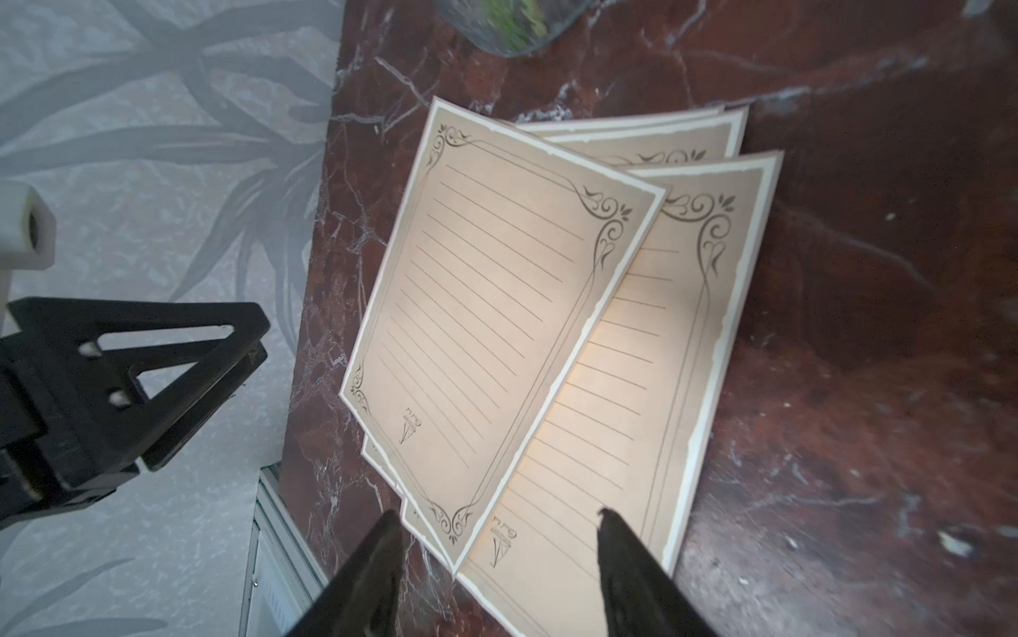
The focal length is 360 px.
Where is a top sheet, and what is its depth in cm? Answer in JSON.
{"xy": [521, 229], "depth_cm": 21.8}
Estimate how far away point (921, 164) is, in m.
0.119
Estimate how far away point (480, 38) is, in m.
0.217
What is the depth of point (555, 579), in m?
0.197
